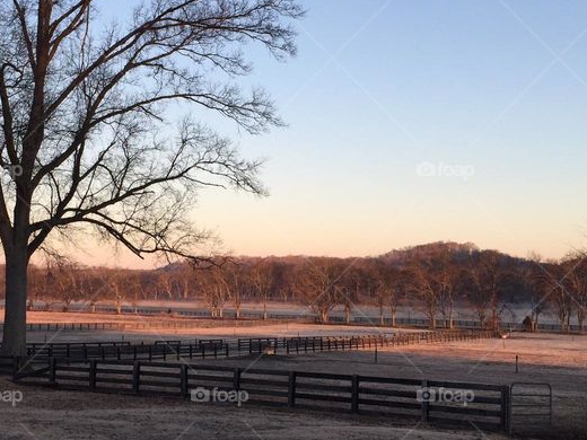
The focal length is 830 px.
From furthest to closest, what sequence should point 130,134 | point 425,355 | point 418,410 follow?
point 425,355, point 130,134, point 418,410

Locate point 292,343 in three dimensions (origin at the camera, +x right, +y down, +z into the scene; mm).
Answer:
(-87, 8129, 54404)

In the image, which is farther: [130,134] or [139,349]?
[139,349]

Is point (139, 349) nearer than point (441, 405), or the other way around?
point (441, 405)

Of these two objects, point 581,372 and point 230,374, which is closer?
point 230,374

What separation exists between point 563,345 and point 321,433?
63585 millimetres

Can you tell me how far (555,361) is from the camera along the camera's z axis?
52.9 metres

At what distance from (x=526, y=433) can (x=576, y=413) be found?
19.0 feet

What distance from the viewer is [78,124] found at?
26840 mm

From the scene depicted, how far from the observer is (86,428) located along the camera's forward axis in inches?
699

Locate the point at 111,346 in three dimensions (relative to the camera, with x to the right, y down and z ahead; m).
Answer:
(-9.88, 6.89, 43.84)

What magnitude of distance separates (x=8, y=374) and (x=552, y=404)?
1757 cm

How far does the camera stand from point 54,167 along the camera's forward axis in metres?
26.8

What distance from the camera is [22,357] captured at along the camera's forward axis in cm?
2688

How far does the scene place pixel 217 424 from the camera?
18.7 metres

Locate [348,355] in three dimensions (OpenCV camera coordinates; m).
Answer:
(3.33, 8.46, 51.81)

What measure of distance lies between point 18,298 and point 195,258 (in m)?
6.23

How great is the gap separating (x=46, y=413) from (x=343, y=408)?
7.68 m

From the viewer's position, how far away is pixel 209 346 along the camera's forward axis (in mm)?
46974

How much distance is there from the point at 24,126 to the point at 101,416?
11.0 metres

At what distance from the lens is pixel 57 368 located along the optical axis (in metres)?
26.3

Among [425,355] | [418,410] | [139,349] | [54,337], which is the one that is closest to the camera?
[418,410]

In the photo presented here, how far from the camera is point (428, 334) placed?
80.0 meters
